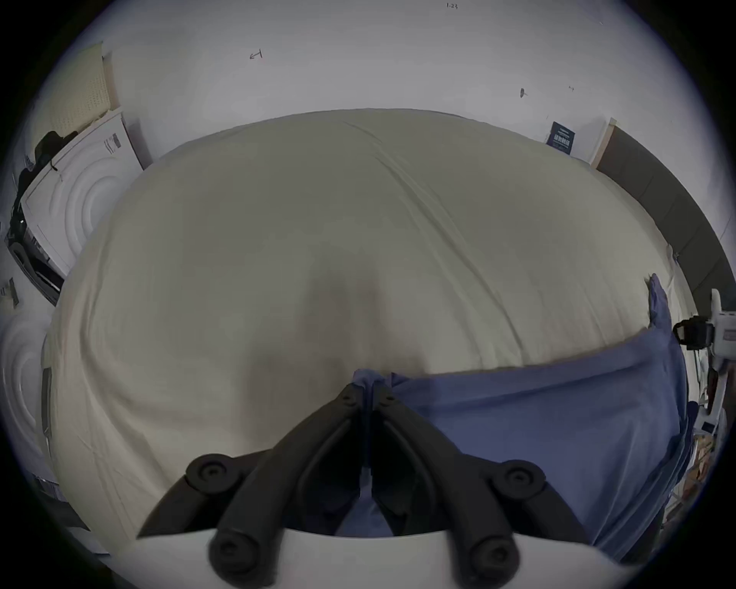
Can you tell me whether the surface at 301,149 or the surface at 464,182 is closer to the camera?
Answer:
Checking the surface at 301,149 against the surface at 464,182, the one with less depth is the surface at 464,182.
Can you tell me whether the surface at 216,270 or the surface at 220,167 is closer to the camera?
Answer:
Checking the surface at 216,270 against the surface at 220,167, the one with less depth is the surface at 216,270.
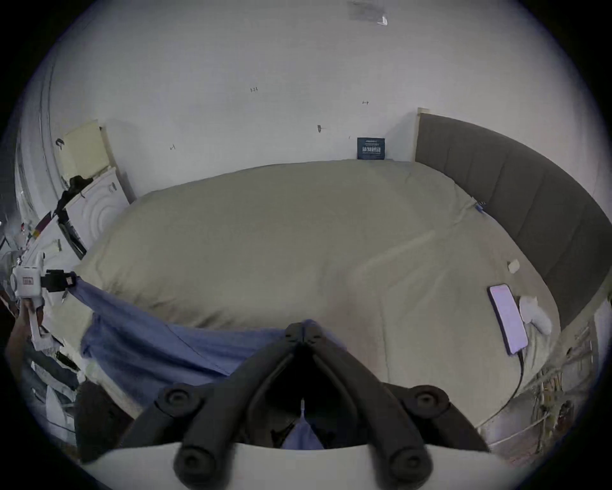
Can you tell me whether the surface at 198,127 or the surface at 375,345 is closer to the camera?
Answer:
Checking the surface at 198,127 against the surface at 375,345, the one with less depth is the surface at 375,345.
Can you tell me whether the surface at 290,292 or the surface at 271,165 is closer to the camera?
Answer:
Checking the surface at 290,292 against the surface at 271,165, the one with less depth is the surface at 290,292.
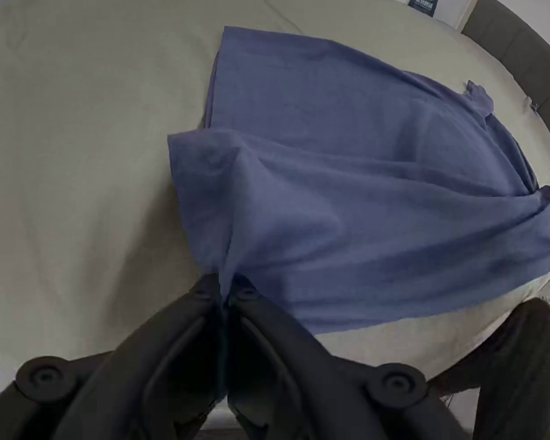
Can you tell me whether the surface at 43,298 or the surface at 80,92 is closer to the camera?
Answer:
Checking the surface at 43,298 against the surface at 80,92, the one with less depth is the surface at 43,298.
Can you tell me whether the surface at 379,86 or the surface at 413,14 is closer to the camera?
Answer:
Checking the surface at 379,86 against the surface at 413,14, the one with less depth is the surface at 379,86.
